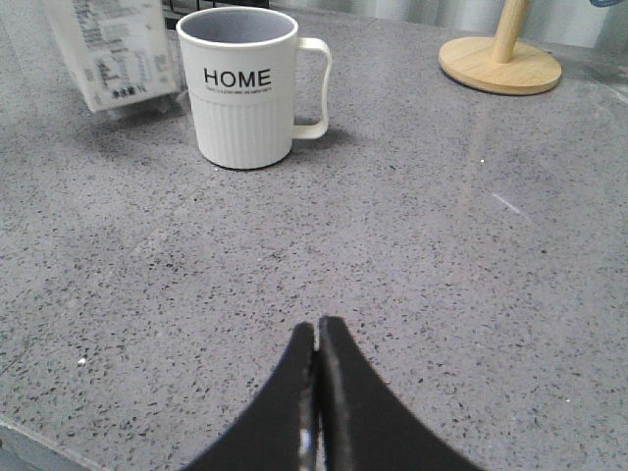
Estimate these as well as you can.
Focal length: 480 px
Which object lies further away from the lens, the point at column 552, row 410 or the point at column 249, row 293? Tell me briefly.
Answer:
The more distant is the point at column 249, row 293.
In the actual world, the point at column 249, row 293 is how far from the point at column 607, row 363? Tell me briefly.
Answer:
Straight line: 18.3 cm.
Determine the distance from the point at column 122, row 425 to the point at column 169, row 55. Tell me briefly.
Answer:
I get 28.4 cm.
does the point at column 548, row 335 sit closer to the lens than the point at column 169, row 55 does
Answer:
Yes
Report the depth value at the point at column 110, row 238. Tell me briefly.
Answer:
Close to 30.0 cm.
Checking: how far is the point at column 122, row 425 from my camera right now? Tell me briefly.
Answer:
Maybe 20.6 cm.
